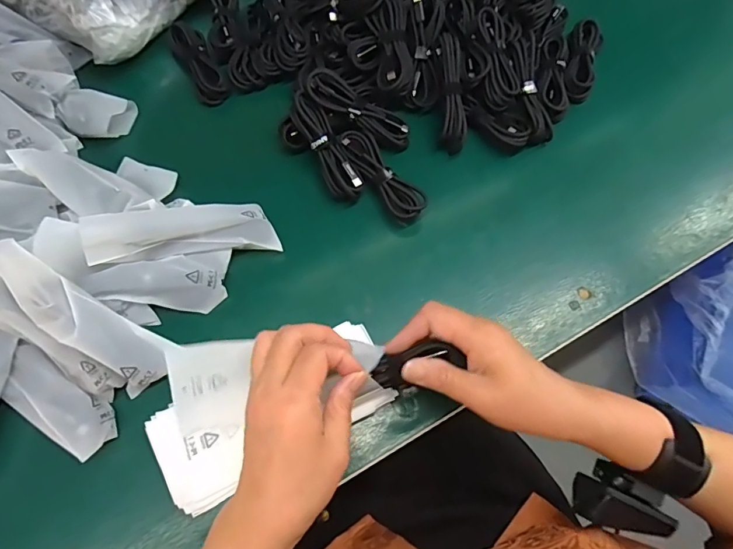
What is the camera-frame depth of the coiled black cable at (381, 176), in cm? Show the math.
Edge pixels: (343, 133), (418, 217)
True span across the view ≈ 11.2 cm
Span in the image = √((418 − 343)² + (217 − 133)²) = 113 px
Focal length ≈ 460 px
Depth = focal length × true span ÷ span in the image = 460 × 11.2 ÷ 113 = 45.6 cm
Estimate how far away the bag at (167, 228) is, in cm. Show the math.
Edge pixels: (81, 242), (273, 228)
True span across the view ≈ 16.4 cm
Span in the image = √((273 − 81)² + (242 − 228)²) = 193 px
Depth = focal length × true span ÷ span in the image = 460 × 16.4 ÷ 193 = 39.1 cm
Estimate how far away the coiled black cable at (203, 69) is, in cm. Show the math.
Edge pixels: (176, 22), (220, 103)
True span across the view ≈ 10.1 cm
Span in the image = √((220 − 176)² + (103 − 22)²) = 92 px
Depth = focal length × true span ÷ span in the image = 460 × 10.1 ÷ 92 = 50.5 cm
